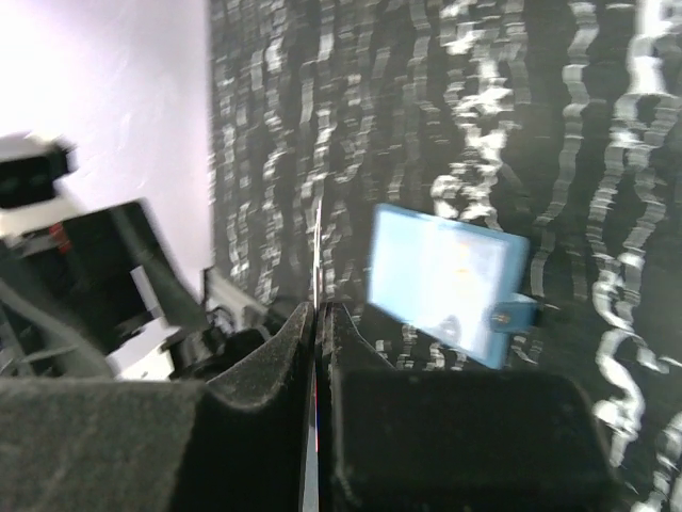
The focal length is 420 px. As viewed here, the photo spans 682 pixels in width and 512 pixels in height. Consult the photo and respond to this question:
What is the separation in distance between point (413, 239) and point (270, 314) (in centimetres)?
33.9

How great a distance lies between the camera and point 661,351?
232 mm

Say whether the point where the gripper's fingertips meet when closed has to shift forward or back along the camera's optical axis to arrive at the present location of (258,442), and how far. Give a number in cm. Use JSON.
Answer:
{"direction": "back", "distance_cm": 9.8}

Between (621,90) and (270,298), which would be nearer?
(621,90)

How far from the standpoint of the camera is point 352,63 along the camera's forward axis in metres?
0.428

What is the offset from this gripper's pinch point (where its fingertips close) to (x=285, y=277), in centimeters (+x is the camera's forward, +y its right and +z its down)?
(44.0, -7.1, 0.8)

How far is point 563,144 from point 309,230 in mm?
320

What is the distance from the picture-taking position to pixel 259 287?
2.180 feet

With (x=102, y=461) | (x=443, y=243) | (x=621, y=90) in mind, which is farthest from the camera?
(x=443, y=243)

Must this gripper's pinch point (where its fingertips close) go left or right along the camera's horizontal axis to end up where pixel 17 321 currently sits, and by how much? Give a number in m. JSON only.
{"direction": "left", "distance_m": 0.193}

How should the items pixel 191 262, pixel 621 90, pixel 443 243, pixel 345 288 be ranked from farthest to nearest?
pixel 191 262 > pixel 345 288 > pixel 443 243 > pixel 621 90

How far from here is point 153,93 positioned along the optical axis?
28.89 inches

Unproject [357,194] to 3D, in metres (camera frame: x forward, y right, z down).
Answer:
(0.441, 0.017, -0.069)

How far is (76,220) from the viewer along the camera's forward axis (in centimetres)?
29.7

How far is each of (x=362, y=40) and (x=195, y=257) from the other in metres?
0.577

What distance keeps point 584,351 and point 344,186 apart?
11.06 inches

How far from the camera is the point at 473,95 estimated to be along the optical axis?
31.5 cm

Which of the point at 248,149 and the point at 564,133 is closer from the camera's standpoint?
the point at 564,133

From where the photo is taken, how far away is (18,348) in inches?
10.15

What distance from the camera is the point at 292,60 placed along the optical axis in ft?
1.712

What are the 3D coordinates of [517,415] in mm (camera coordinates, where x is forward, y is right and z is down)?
(32, 14, 12)

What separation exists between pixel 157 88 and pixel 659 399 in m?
0.808

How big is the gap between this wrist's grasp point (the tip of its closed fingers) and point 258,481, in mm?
92

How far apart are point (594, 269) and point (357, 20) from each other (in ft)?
1.059

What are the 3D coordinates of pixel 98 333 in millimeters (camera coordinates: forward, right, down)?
(302, -177, 53)

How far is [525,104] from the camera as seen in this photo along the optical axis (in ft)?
0.927

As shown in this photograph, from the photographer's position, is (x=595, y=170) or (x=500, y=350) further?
(x=500, y=350)
